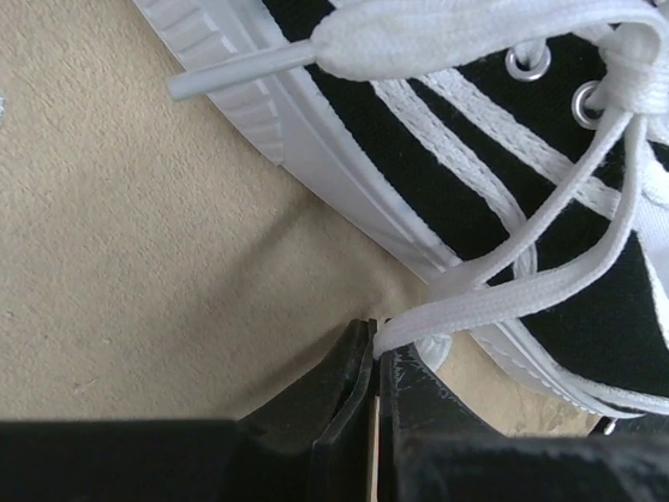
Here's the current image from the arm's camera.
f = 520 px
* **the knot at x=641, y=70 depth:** 8 centimetres
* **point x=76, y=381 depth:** 13 centimetres
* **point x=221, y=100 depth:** 11 centimetres
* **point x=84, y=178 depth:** 12 centimetres
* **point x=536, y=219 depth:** 10 centimetres
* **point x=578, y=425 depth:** 22 centimetres
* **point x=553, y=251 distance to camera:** 10 centimetres
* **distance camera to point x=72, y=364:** 12 centimetres
